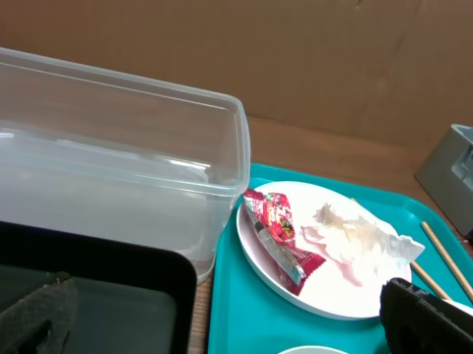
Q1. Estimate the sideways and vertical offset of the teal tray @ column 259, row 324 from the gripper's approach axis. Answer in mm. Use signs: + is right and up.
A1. [+24, -152]

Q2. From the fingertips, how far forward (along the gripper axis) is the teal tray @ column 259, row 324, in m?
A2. 0.112

